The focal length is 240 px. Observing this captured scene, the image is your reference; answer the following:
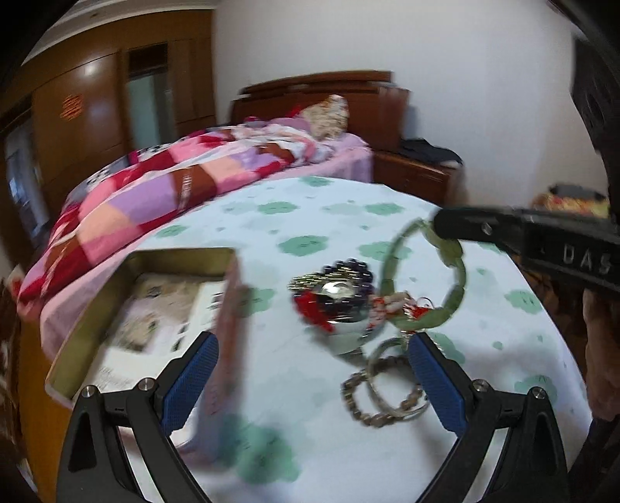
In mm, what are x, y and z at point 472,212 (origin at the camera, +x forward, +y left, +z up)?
(102, -83, 28)

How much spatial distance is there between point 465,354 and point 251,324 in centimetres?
20.2

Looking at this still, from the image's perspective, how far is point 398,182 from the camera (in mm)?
1375

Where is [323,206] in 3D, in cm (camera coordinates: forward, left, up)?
(40.3, -1.9, 10.5)

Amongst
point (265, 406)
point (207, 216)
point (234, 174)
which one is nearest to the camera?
point (265, 406)

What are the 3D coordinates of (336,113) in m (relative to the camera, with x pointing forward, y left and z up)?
(1.423, -0.166, 1.074)

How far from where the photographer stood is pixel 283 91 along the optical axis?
1803mm

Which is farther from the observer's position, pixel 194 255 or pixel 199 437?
pixel 194 255

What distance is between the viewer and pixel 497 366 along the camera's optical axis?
0.15 m

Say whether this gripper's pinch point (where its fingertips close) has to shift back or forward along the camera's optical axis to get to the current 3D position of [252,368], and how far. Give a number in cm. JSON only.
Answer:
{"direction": "forward", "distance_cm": 4.8}

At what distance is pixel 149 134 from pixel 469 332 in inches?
167.58

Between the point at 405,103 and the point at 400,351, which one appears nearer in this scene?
the point at 400,351

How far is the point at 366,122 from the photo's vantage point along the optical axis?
1407 millimetres

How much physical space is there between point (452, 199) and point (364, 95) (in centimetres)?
95.0

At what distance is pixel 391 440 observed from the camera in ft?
0.41

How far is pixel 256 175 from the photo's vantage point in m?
0.96

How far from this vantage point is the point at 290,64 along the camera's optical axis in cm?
170.5

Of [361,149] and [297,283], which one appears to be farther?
[361,149]

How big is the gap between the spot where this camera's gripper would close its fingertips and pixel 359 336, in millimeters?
82

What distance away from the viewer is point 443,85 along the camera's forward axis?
3.536ft

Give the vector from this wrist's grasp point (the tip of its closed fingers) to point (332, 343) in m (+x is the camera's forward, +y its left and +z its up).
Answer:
(0.067, -0.017, -0.032)

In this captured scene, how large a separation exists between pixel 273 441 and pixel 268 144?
1.30 m

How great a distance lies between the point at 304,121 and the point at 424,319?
1.68m

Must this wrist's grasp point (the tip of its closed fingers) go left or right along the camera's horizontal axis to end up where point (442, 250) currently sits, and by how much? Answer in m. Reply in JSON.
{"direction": "right", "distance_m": 0.082}

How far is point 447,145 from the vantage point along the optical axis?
4.325 feet

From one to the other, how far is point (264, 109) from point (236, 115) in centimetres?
53.8

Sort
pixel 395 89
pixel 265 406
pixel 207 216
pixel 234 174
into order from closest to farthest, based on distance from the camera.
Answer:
1. pixel 265 406
2. pixel 207 216
3. pixel 234 174
4. pixel 395 89
